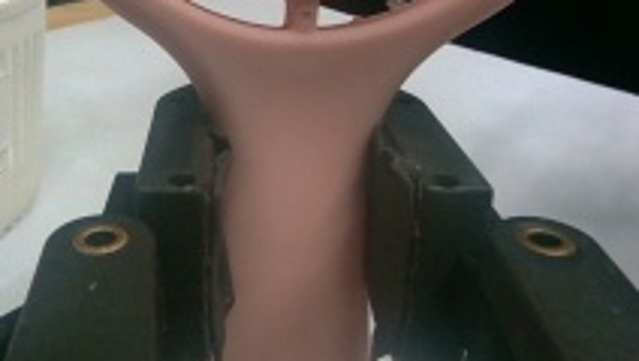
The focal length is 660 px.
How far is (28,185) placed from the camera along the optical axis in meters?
0.27

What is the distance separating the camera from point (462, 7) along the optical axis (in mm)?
72

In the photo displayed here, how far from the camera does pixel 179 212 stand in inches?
2.88

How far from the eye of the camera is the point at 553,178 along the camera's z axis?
0.39 m

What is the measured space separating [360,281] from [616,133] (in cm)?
42.3

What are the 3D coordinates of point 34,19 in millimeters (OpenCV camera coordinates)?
(-107, -60, 230)

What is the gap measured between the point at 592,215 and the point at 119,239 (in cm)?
33.6

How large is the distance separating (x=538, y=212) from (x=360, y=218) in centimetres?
28.7

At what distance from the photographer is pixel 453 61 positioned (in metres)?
0.55

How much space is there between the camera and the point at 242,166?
0.08m

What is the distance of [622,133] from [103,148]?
0.34 meters

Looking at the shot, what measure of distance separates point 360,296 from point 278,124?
2.8 centimetres

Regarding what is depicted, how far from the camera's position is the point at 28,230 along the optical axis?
0.872 ft

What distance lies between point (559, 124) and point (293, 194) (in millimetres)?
416

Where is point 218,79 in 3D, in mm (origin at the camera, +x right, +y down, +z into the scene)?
(-12, -12, 77)

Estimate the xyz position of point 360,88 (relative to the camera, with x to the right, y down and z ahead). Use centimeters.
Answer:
(0.5, -1.1, 7.9)

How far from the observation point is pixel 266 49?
0.247 feet

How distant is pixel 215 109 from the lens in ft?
0.26
